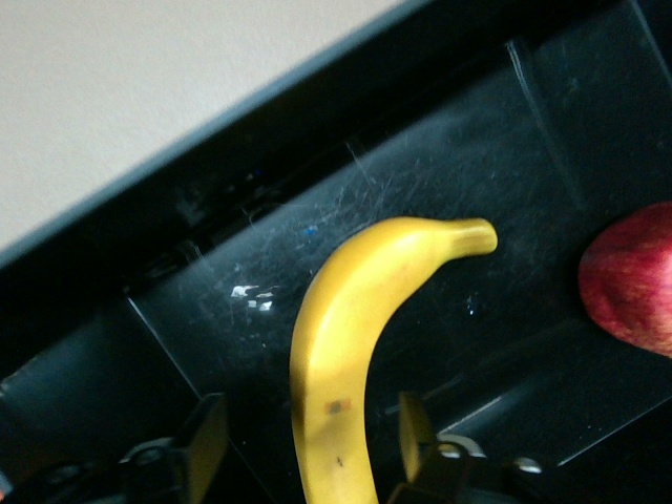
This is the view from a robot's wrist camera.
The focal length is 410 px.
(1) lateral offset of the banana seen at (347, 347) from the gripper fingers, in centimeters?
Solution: Right by 1.3 centimeters.
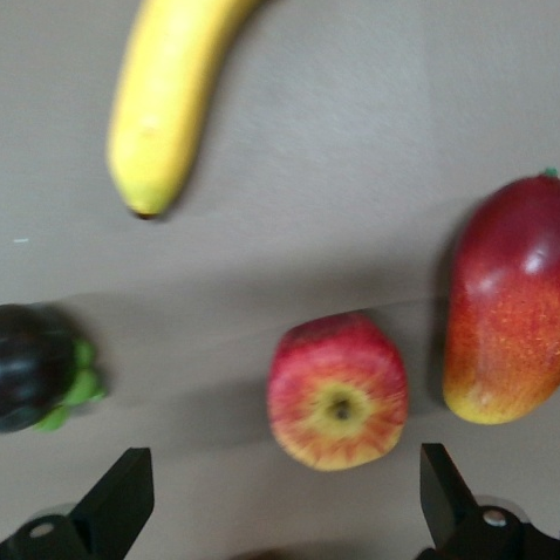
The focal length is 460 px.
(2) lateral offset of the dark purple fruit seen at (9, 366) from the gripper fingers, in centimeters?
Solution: Left by 12.9 centimeters.
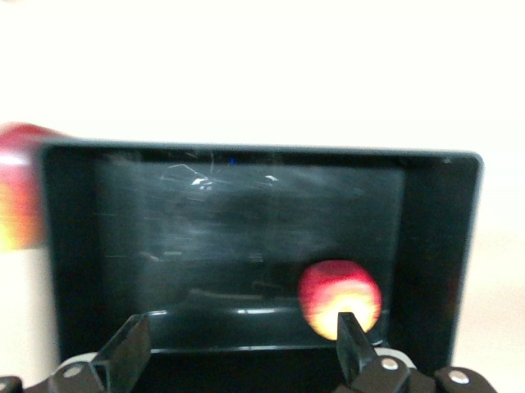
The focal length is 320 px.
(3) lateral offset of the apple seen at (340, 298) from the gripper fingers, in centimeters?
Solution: Right by 7.9 centimeters.
